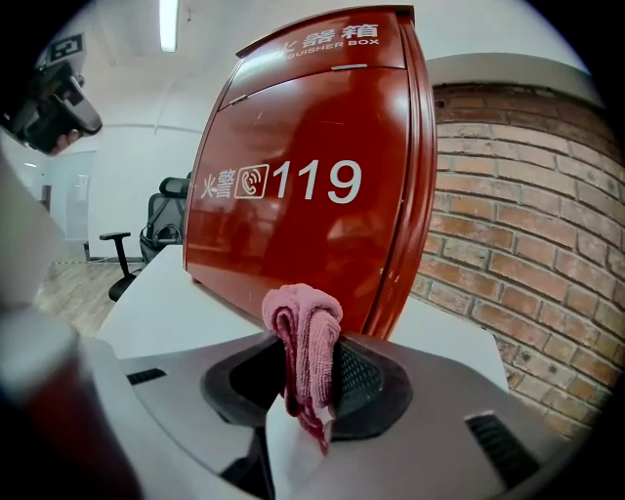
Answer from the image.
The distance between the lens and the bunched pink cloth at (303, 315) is 8.7 centimetres.
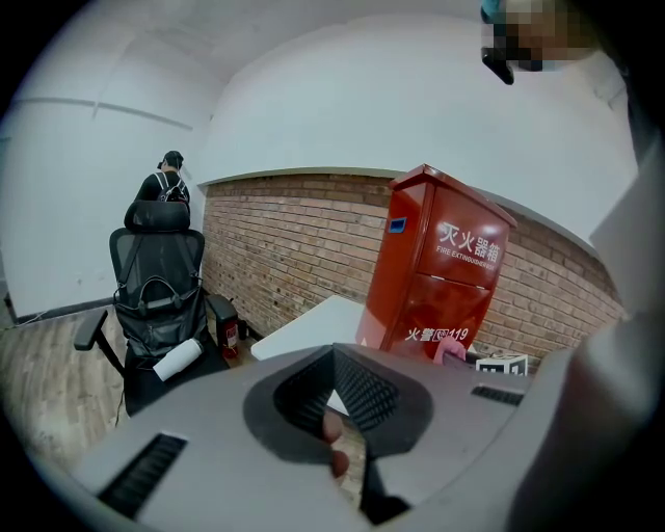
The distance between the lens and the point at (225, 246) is 144.4 centimetres.
